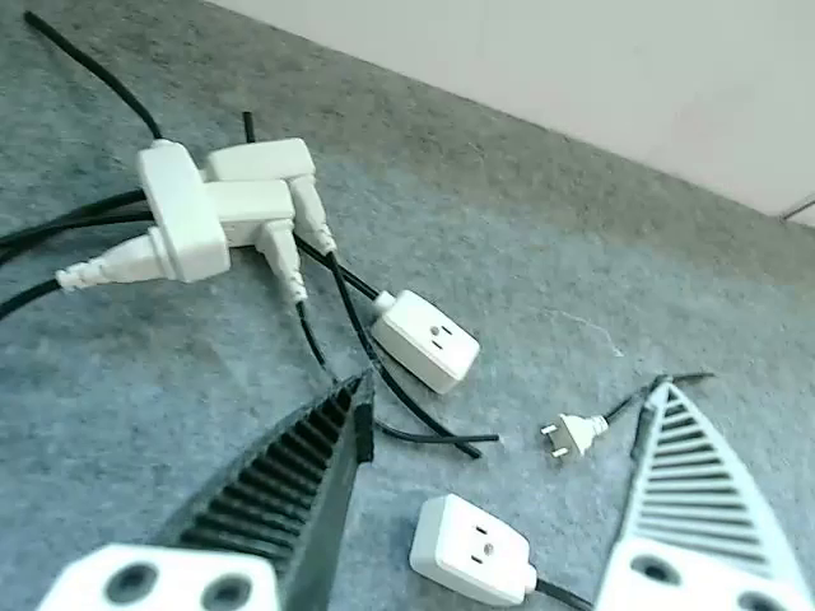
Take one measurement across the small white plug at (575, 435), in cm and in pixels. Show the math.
Real size ~ 2.9 cm
Opposite edges: (546, 435), (599, 435)
Size in pixels = 599 - 546 = 53 px
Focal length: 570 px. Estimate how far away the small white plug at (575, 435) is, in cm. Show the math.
Distance = focal length * real size / size in pixels = 570 * 2.9 / 53 = 31.2 cm
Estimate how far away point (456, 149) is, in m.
0.401
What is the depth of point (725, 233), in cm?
52.1
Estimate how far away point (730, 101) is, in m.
0.464
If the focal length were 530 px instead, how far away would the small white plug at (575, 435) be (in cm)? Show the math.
Distance = focal length * real size / size in pixels = 530 * 2.9 / 53 = 29.0 cm
